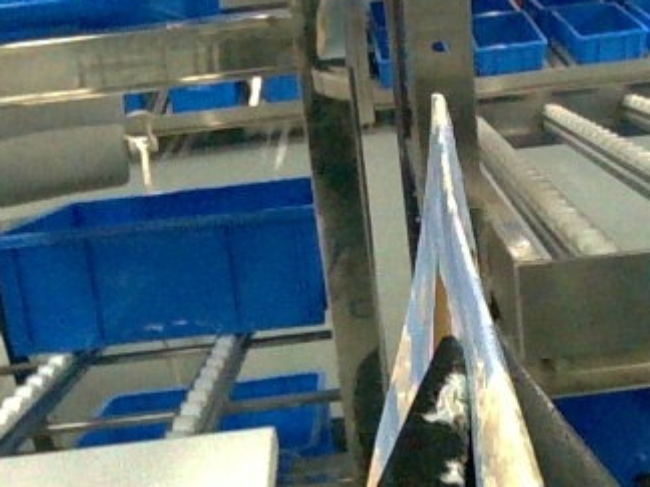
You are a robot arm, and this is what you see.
which is nearer, the spot at (602, 141) or the spot at (420, 457)

the spot at (420, 457)

Estimate the camera's range to the spot at (261, 299). No need to be exact.

113 centimeters

Compute the depth difference, the spot at (155, 307) minus the spot at (63, 67). No need to be exact.

56 centimeters

Could you tell me how far apart the spot at (420, 457) and the spot at (626, 311) really are? No need to be exact.

52 centimeters

What distance separates the spot at (193, 45) from the camera? No need to be exact.

57 centimeters

Kindly provide the distance between the spot at (63, 67) and the spot at (261, 299). No need to be exact.

60 centimeters

What's the spatial distance between the spot at (193, 45) and the spot at (602, 141)? No need to be exact.

65 centimeters

